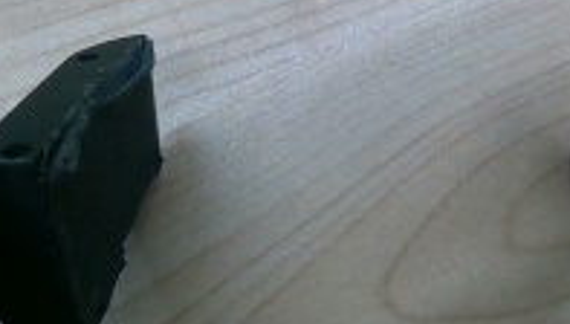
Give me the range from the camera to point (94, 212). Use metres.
0.076
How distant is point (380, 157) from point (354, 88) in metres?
0.014
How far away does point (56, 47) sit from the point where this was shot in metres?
0.117
